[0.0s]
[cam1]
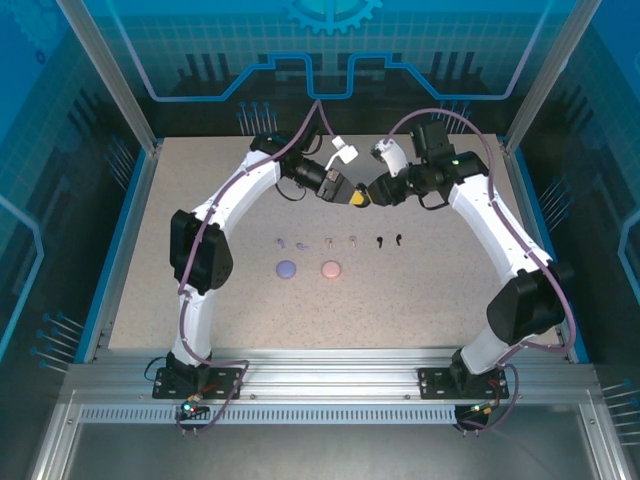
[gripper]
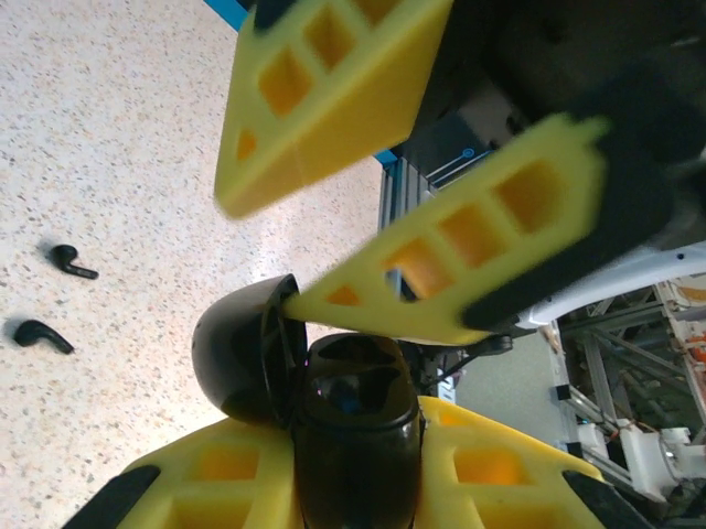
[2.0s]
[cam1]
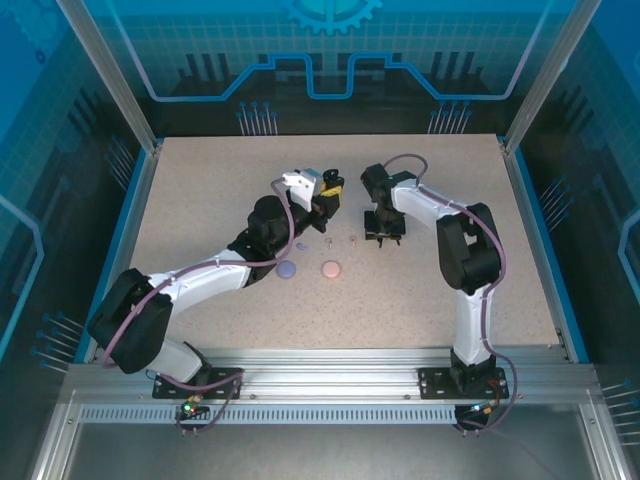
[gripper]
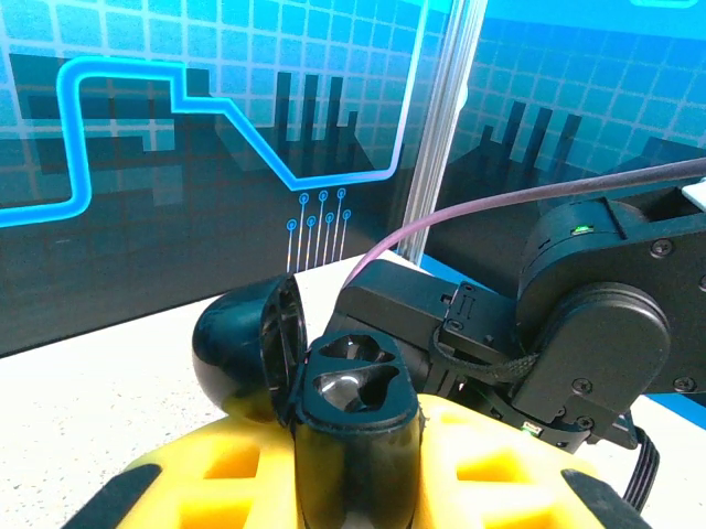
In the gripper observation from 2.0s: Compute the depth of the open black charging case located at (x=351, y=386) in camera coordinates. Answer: 73 millimeters.
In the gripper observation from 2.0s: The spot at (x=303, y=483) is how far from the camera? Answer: 64 millimeters.
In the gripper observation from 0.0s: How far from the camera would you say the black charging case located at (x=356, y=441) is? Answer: 60 millimeters.
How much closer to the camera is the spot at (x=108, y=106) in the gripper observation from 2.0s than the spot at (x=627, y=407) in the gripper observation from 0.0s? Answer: 3070 millimeters.
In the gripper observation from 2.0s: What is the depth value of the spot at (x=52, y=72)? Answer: 375 millimeters.
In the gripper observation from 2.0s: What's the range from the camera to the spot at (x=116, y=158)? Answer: 439 millimeters.
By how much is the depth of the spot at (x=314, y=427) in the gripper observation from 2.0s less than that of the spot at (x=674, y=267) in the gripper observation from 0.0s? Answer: 284 millimeters.
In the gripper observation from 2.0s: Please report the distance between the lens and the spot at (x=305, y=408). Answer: 64 millimeters.
